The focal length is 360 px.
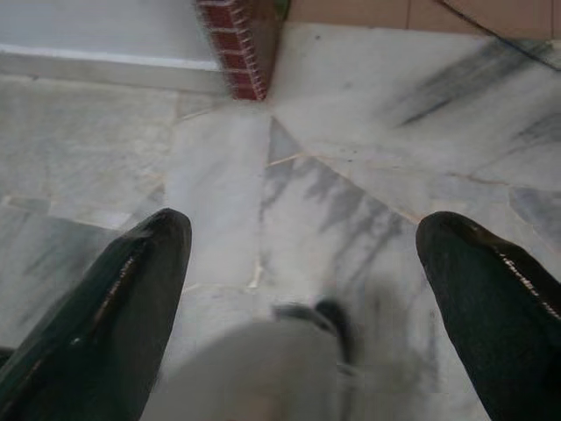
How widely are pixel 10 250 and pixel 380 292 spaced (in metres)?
0.754

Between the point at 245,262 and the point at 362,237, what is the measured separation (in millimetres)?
221

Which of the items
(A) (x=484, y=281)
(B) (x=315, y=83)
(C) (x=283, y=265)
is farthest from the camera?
(B) (x=315, y=83)

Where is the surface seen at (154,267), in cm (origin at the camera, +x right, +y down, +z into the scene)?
(-2.6, 1.2, 7.3)

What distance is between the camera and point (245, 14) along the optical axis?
0.536 meters

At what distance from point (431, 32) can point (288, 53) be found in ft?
1.003

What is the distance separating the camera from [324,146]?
70.5 centimetres

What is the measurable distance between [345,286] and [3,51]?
0.895m

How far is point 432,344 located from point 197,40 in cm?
66.1

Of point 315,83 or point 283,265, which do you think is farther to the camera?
point 315,83

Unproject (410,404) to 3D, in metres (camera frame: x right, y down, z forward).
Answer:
(0.208, 0.315, 0.571)

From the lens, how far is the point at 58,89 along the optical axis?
0.836 m

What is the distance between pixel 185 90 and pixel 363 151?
409mm

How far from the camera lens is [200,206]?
0.707 metres

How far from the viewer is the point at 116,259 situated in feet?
0.225

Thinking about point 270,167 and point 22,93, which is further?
point 22,93

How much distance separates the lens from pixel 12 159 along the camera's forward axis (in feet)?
2.648

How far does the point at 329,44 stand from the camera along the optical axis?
77.7 cm

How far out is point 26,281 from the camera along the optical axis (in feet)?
2.354

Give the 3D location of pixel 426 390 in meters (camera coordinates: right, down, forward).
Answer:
(0.234, 0.294, 0.573)

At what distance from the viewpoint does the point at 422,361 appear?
1.918ft

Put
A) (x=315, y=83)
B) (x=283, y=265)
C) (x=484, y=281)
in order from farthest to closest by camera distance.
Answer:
(x=315, y=83) > (x=283, y=265) > (x=484, y=281)

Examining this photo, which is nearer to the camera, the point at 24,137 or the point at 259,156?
the point at 259,156
